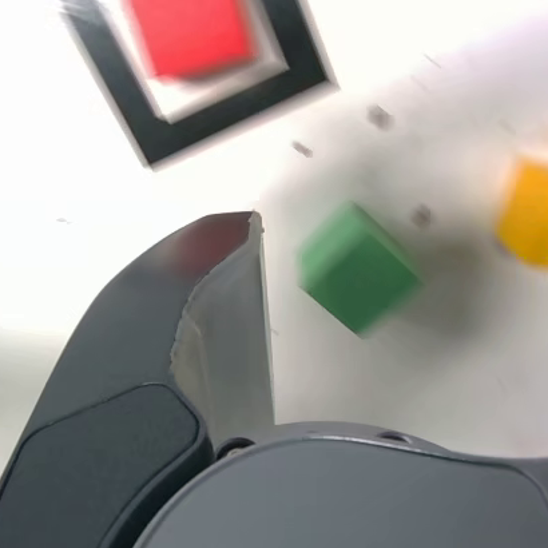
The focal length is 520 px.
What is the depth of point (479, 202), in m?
0.260
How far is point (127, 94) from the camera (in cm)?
24.1
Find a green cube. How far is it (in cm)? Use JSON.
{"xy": [358, 274], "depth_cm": 23.4}
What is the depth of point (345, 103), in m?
0.241
